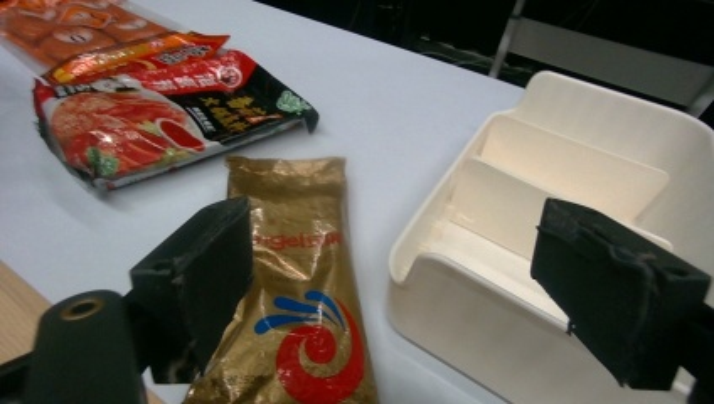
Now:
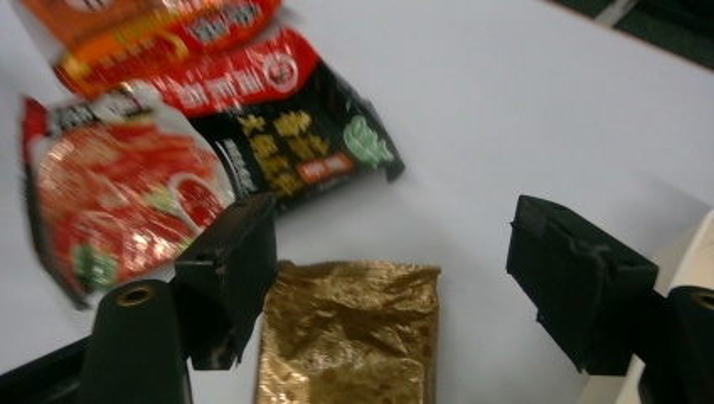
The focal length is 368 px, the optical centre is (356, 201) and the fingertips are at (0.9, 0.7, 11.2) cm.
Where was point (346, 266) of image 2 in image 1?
[282, 163]
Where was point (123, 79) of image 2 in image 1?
[109, 75]
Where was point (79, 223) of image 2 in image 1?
[88, 137]
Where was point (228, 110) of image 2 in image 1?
[191, 93]
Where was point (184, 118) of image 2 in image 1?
[160, 94]
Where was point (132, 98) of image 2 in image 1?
[119, 82]
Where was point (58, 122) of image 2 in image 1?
[65, 91]
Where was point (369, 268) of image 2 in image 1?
[298, 164]
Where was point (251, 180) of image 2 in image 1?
[213, 126]
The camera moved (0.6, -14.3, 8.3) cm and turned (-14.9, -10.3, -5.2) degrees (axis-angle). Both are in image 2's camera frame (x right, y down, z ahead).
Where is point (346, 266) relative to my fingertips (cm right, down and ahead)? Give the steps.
Match in image 1: (282, 163)
Lens distortion: small
Without the rotation = (282, 163) rotated by (14.9, 10.3, 5.2) degrees = (355, 59)
Parallax in y = 59 - 266 = -207 px
Pixels from centre = 59 - 201 = -142 px
Depth = (focal length · move down - pixels from centre · move ahead) / parallax = (368 · (-14.3) - (-142) · 8.3) / (-207) = (-5262.4 - (-1178.6)) / (-207) = -4083.8 / (-207) = 19.7 cm
Right of the camera = (x - centre x) · depth / focal length = (346 - 356) · 19.7 / 368 = -0.5 cm
Down from the camera = (y - centre y) · depth / focal length = (266 - 201) · 19.7 / 368 = 3.5 cm
From the fingertips = (right, down, depth) - fingertips = (-0.5, 3.5, 19.7) - (0.9, 0.7, 11.2) = (-1.4, 2.8, 8.5) cm
Would the fingertips close on that exact spot? no
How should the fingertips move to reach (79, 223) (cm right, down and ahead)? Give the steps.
Match in image 1: (88, 137)
Lens distortion: small
Without the rotation = (88, 137) rotated by (14.9, 10.3, 5.2) degrees = (171, 23)
Parallax in y = 23 - 223 = -200 px
Pixels from centre = 23 - 201 = -178 px
Depth = (focal length · move down - pixels from centre · move ahead) / parallax = (368 · (-14.3) - (-178) · 8.3) / (-200) = (-5262.4 - (-1477.4)) / (-200) = -3785 / (-200) = 18.9 cm
Right of the camera ≈ -14.4 cm
Down from the camera ≈ 1.1 cm
From the fingertips = (right, down, depth) - fingertips = (-14.4, 1.1, 18.9) - (0.9, 0.7, 11.2) = (-15.3, 0.4, 7.7) cm
Would the fingertips close on that exact spot? no
